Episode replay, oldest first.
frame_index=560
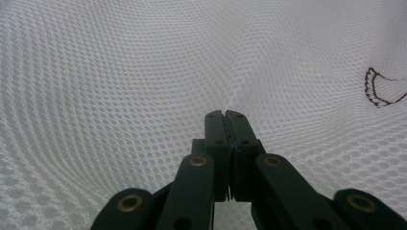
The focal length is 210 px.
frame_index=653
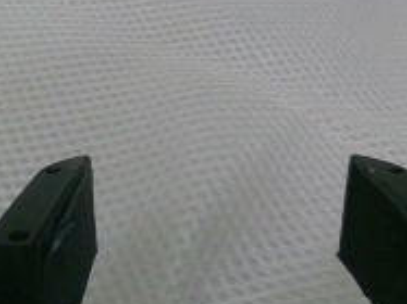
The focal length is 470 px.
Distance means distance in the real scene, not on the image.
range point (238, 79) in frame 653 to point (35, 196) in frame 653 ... 0.124 metres
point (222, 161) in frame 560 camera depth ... 0.081 metres
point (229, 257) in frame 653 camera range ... 0.152 metres
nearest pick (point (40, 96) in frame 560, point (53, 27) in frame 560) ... point (40, 96) in frame 560
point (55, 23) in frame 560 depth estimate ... 0.162 metres
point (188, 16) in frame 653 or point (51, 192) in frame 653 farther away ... point (188, 16) in frame 653
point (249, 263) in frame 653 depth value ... 0.153 metres
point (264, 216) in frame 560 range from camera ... 0.068 metres
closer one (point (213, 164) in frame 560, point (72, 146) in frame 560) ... point (213, 164) in frame 560
